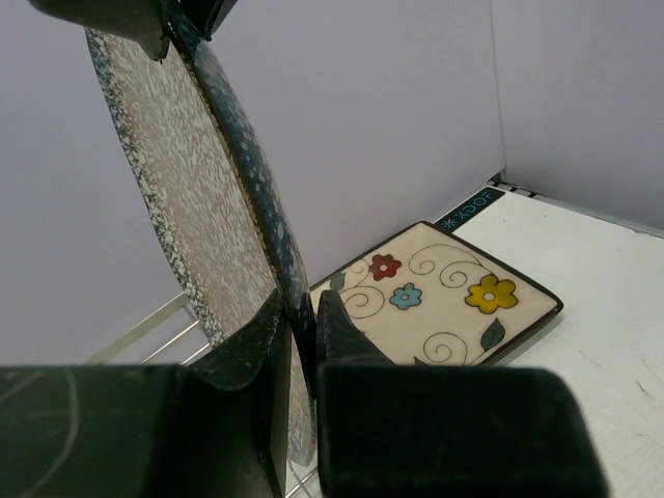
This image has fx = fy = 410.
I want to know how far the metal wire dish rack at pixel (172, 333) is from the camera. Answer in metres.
0.429 metres

